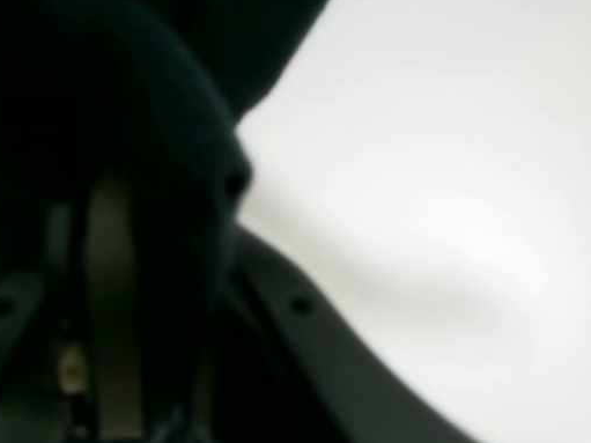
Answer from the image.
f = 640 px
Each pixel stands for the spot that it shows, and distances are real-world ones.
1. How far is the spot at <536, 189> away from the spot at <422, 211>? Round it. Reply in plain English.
Looks like 0.02 metres.
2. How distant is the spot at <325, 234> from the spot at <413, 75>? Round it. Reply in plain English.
About 0.03 metres.
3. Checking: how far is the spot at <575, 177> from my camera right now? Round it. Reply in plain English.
Around 0.13 metres.
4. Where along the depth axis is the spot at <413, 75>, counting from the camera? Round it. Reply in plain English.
Maybe 0.12 metres.
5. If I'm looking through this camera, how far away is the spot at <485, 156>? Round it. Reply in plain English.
Roughly 0.13 metres from the viewpoint.
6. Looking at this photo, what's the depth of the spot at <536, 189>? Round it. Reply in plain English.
0.13 metres.
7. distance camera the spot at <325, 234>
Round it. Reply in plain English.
0.13 metres from the camera.
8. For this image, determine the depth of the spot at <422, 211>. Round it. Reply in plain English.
About 0.13 metres.
